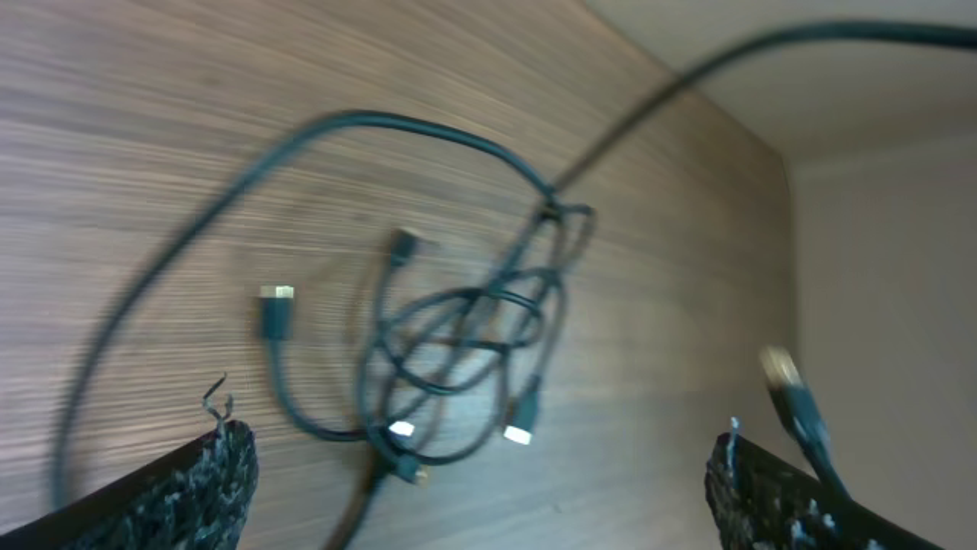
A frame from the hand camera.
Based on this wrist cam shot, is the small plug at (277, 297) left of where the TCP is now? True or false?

True

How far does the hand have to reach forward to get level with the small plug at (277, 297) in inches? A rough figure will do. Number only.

7

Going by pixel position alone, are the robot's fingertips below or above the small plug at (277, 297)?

Below

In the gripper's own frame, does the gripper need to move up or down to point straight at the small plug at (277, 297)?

down

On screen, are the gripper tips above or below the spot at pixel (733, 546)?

Above

